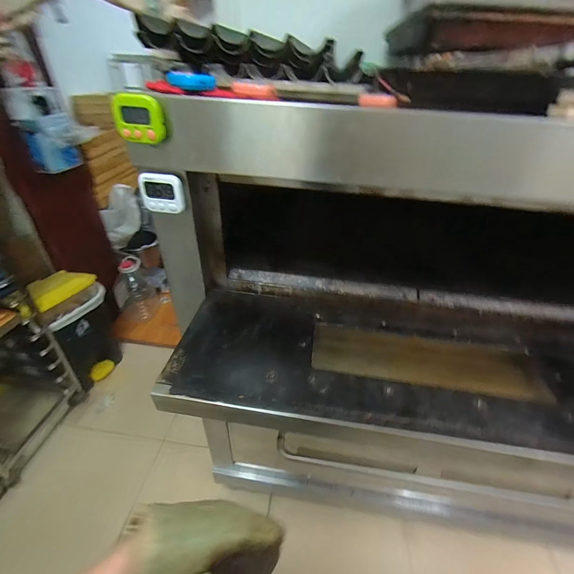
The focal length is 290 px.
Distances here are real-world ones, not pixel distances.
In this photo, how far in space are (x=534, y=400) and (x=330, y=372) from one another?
322 millimetres

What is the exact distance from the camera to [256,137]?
924mm

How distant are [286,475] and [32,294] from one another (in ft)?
4.368

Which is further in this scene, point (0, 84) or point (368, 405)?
point (0, 84)

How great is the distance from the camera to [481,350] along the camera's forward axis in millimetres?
544

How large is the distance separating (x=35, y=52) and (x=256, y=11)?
1305 mm

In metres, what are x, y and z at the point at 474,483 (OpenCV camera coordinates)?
(0.649, 0.681, 1.008)

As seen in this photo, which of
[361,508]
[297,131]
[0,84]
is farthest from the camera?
[0,84]

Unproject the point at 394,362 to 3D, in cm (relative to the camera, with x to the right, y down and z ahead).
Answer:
(19.2, 13.5, 52.0)

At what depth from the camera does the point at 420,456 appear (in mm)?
966

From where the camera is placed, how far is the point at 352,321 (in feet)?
1.946

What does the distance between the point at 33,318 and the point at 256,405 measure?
1.342m

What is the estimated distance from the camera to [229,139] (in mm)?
922

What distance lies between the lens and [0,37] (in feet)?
4.001

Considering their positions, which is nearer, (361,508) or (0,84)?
(361,508)

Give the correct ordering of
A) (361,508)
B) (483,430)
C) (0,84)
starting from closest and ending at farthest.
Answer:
(483,430), (361,508), (0,84)

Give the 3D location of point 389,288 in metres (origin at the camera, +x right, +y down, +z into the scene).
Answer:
(0.231, 0.003, 0.654)

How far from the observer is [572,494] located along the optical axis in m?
0.943

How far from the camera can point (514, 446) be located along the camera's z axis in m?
0.400

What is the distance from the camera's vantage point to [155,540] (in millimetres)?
350

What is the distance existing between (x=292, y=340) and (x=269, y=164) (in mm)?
674

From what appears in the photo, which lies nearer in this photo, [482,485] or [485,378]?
[485,378]

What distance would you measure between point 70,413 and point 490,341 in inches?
74.99
